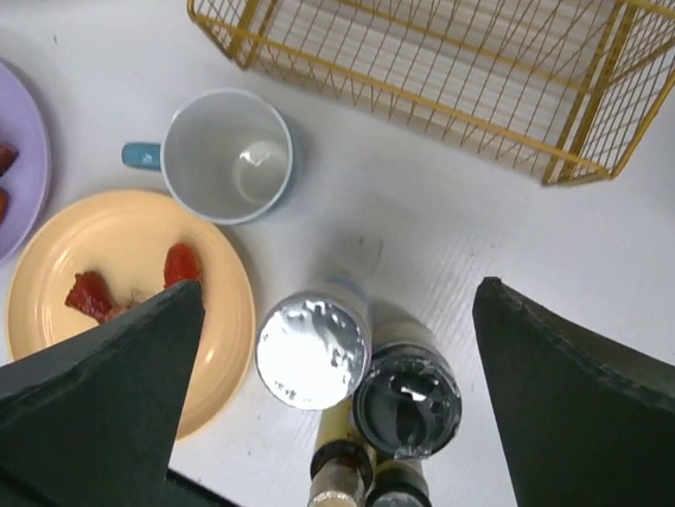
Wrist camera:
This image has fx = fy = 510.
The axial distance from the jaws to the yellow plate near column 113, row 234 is 17.4 cm.
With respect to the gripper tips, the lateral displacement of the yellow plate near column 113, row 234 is 18.2 cm to the left.
